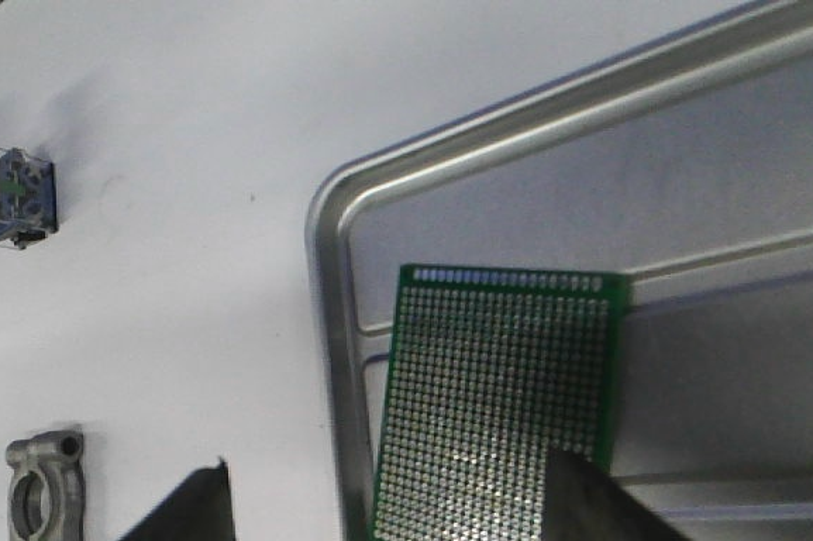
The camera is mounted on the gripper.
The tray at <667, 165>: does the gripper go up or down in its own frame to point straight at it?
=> up
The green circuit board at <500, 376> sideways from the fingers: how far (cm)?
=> 2.8 cm right
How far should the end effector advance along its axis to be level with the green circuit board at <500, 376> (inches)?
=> 2.2 in
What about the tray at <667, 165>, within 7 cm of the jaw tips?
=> no
